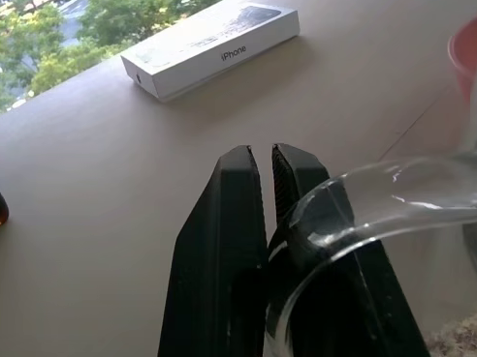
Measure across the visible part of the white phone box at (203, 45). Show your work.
Real size ~ 17.6 cm
Opposite edges: (134, 80), (282, 6)
Size in the image = sqrt((282 - 134)**2 + (80 - 6)**2) = 165 px
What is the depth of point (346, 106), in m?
0.286
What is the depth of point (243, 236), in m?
0.064
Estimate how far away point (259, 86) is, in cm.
34.8
